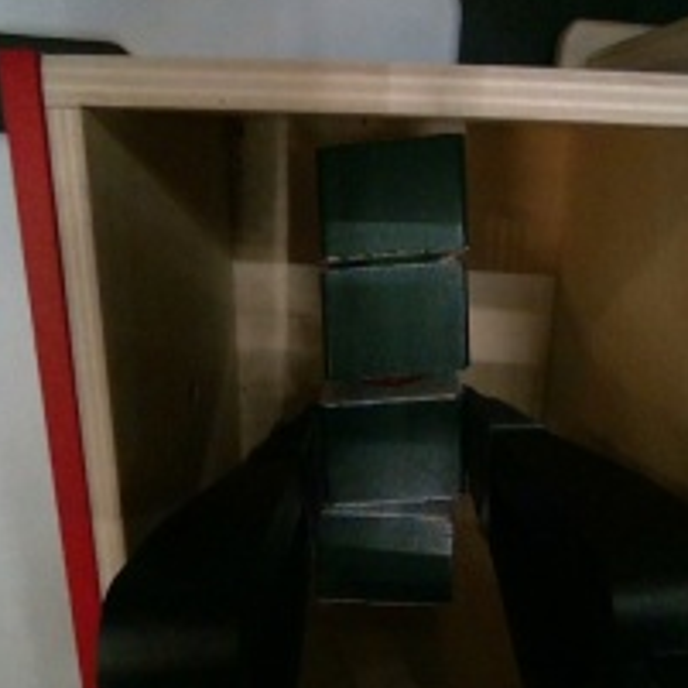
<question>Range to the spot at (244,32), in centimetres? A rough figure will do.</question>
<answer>17 centimetres</answer>
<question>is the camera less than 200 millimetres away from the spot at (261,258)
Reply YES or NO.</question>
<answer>YES</answer>
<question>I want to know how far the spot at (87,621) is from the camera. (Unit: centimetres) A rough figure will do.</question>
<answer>10 centimetres</answer>
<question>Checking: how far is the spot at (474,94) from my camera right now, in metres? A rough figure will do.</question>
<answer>0.08 metres</answer>
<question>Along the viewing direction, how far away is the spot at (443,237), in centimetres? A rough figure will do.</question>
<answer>12 centimetres</answer>
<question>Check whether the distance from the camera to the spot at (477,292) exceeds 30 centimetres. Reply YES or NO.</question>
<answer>NO</answer>
